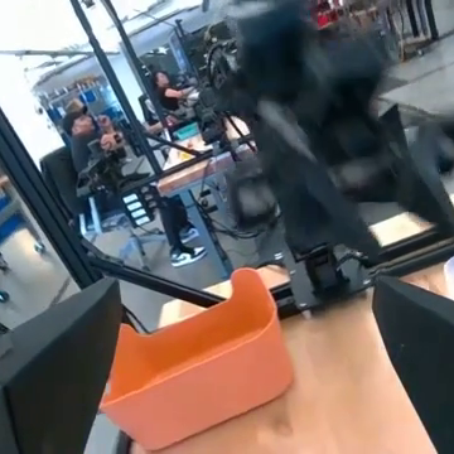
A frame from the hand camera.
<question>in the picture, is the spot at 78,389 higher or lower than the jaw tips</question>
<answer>lower</answer>
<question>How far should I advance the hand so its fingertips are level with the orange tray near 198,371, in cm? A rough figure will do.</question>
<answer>30cm</answer>
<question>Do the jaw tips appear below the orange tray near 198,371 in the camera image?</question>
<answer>no</answer>
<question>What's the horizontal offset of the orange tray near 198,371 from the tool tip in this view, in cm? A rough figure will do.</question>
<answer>left by 3cm</answer>
